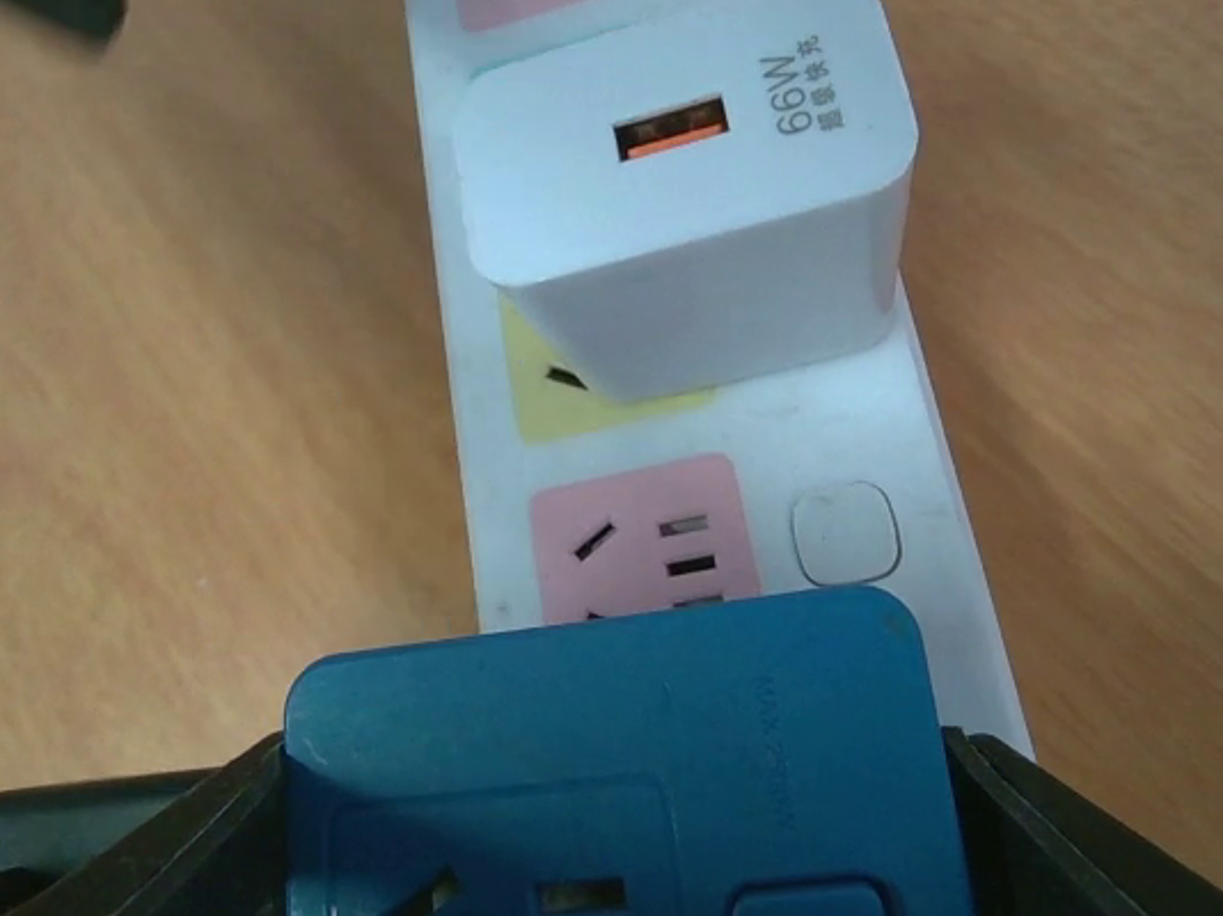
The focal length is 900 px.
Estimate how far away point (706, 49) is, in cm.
10.0
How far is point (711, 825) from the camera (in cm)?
7.5
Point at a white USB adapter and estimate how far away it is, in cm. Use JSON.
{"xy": [688, 182], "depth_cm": 9.8}
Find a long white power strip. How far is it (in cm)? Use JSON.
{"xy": [800, 479], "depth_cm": 13.9}
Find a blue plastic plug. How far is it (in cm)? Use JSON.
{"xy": [676, 811], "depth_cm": 7.6}
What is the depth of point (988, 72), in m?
0.182
